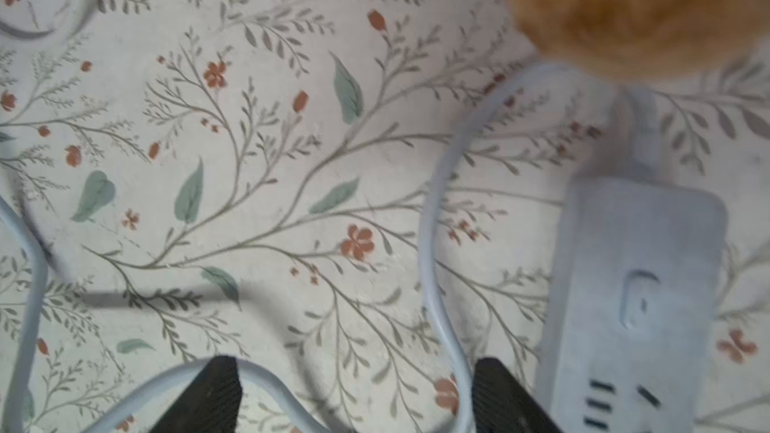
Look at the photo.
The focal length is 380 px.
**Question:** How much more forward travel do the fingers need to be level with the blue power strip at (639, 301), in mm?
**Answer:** Something like 37 millimeters.

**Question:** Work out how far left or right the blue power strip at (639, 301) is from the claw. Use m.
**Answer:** 0.099 meters to the right to line up with the blue power strip at (639, 301).

